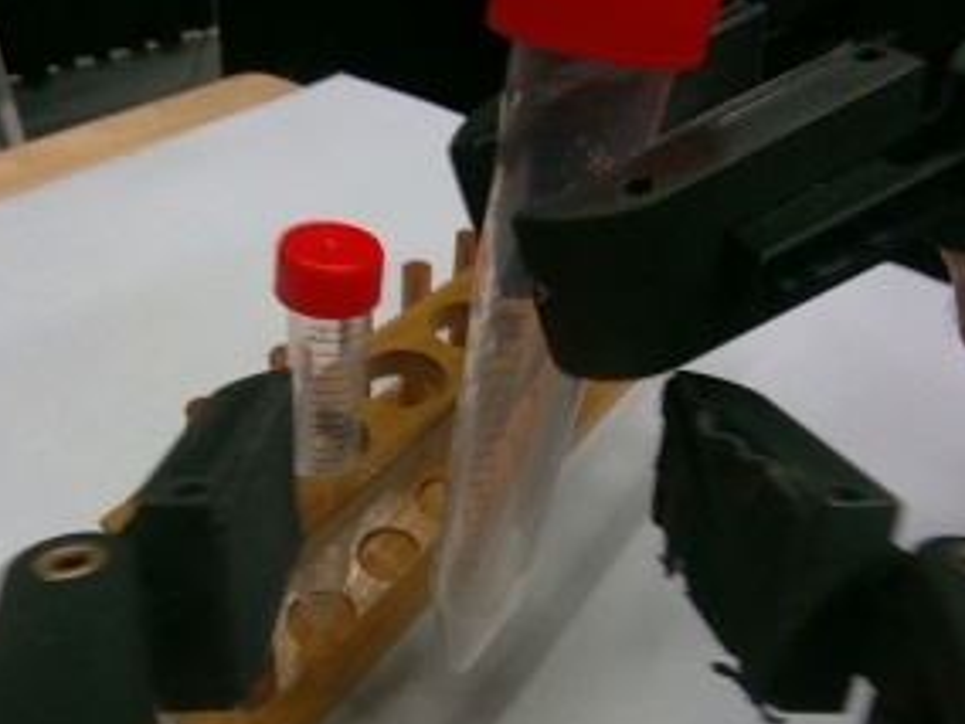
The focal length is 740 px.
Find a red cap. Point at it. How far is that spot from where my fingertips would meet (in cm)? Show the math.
Where the fingertips would meet: pixel (474, 451), depth ≈ 11.4 cm
Red cap: pixel (327, 253), depth ≈ 13.8 cm
Ahead = object depth − fingertip depth = 13.8 − 11.4 = 2.4 cm
Right of the fingertips ≈ -2.5 cm
Down from the fingertips ≈ -3.5 cm
Distance = √(ahead² + right² + down²) = √(2.4² + (-2.5)² + (-3.5)²) = 4.9 cm
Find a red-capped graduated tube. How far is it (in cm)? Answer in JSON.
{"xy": [603, 45], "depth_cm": 7.5}
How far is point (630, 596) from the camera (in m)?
0.244
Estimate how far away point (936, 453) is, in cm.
30.5
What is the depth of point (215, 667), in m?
0.079
